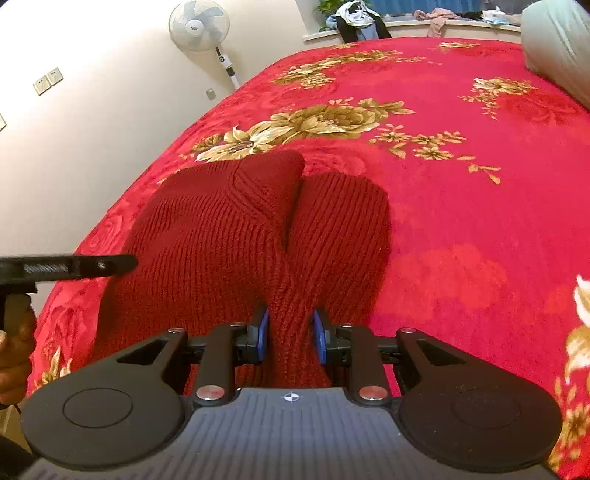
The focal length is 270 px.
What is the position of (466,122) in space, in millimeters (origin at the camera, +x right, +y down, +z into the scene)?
(293, -210, 362)

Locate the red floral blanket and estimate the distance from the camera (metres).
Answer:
[461,229], 0.235 metres

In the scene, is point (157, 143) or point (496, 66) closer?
point (496, 66)

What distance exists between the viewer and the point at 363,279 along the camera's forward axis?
179 millimetres

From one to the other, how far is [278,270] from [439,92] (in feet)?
1.86

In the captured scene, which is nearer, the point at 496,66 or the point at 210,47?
the point at 496,66

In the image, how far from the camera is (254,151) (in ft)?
1.62

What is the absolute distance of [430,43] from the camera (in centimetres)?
82.5

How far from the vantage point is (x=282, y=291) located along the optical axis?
14.6 cm

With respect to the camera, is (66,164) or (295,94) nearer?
(295,94)

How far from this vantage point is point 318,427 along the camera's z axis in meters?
0.05

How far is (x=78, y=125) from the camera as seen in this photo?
1.03m

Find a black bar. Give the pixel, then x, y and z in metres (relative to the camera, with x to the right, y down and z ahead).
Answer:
(74, 267), at (-0.158, 0.014, 0.155)

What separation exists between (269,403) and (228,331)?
0.04 m

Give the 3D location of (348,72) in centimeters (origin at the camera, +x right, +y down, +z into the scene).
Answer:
(17.4, -53.6, 71.1)

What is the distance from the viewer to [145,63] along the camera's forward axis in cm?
130.2

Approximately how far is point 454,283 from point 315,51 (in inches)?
53.60

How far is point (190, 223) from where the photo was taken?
0.20 m

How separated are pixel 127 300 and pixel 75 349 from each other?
257mm
